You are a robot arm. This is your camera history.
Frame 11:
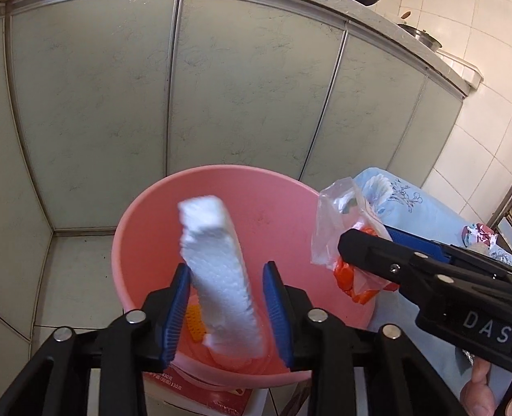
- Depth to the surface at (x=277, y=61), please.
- It's 49.9 cm away.
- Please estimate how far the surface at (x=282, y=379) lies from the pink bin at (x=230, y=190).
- Around 21.2 cm.
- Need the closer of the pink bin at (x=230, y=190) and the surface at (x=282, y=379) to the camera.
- The surface at (x=282, y=379), by the look of it.
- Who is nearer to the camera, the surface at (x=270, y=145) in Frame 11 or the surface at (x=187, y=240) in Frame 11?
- The nearer one is the surface at (x=187, y=240) in Frame 11.
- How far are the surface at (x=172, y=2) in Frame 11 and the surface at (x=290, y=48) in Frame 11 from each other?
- Roughly 27.7 cm in a straight line.
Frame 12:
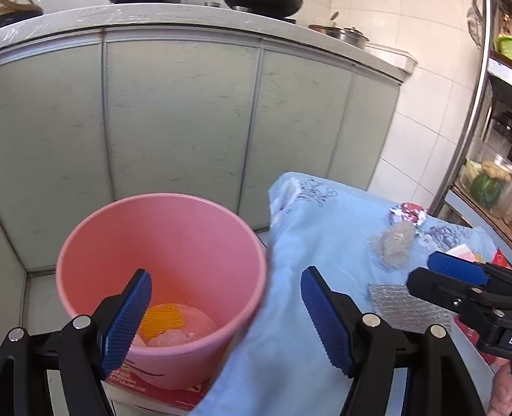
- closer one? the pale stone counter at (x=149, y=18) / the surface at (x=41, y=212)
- The pale stone counter at (x=149, y=18) sits closer.
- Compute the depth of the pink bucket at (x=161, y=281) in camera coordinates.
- It's about 38.4 cm away.
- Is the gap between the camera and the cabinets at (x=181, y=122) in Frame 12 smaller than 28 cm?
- No
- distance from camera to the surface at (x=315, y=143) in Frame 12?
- 87.1 cm.
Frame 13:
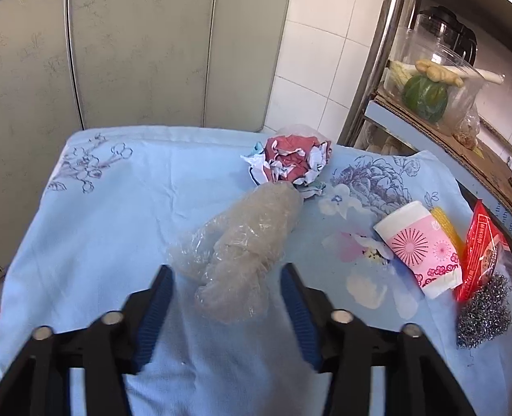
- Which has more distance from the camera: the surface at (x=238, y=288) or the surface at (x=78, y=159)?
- The surface at (x=78, y=159) sits farther back.
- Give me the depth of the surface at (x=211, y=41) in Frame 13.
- The camera is 60.5 cm from the surface at (x=211, y=41) in Frame 13.
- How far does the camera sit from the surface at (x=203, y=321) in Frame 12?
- I'd estimate 40.0 cm.
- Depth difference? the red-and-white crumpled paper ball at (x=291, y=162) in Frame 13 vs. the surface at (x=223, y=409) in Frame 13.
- Approximately 8.7 cm.
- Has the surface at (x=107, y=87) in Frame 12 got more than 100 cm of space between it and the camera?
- No
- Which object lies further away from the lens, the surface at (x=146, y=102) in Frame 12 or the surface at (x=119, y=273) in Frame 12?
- The surface at (x=146, y=102) in Frame 12 is further away.
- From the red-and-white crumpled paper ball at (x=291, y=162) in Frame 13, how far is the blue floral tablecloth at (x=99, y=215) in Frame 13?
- Around 14.8 cm, point to point.
